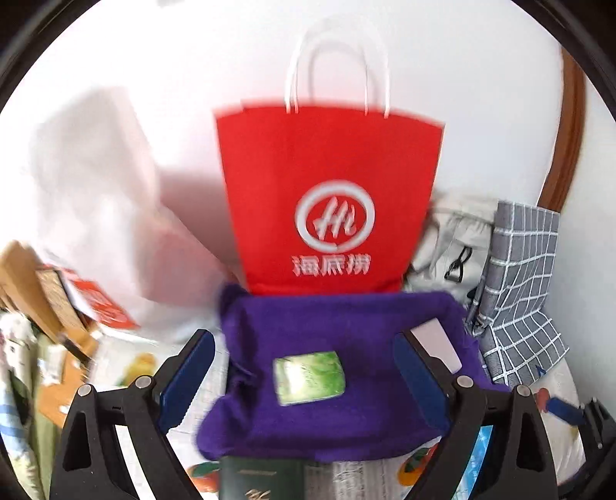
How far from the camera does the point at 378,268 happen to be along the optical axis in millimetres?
308

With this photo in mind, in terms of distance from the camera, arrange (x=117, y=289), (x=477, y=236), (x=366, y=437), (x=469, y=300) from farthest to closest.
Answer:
(x=469, y=300), (x=477, y=236), (x=366, y=437), (x=117, y=289)

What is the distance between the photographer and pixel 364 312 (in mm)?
334

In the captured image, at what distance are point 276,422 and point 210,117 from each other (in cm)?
40.3

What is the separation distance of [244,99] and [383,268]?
0.986 ft

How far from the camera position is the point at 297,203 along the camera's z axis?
23.9cm

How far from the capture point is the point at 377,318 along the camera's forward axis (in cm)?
33.4

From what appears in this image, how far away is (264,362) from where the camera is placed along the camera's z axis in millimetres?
289

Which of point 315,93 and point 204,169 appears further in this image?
point 204,169

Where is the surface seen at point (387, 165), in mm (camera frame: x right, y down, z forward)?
(83, -102, 213)

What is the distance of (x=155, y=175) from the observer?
0.19 meters

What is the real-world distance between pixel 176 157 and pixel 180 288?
0.21 meters

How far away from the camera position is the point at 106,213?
0.474 feet

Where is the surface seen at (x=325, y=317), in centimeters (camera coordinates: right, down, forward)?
(3.1, 7.2, 33.0)

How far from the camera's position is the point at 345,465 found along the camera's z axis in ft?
0.64

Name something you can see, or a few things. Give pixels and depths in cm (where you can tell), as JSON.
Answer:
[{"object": "white sponge block", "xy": [435, 342], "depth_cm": 26.3}, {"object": "red paper bag", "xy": [327, 200], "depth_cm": 23.7}, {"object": "white plastic bag", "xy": [96, 215]}, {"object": "green tissue pack", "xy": [308, 377], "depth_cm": 25.1}, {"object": "purple towel", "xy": [346, 323], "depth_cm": 33.0}]

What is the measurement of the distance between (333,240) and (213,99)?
0.835ft

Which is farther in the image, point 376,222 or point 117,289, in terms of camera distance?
point 376,222
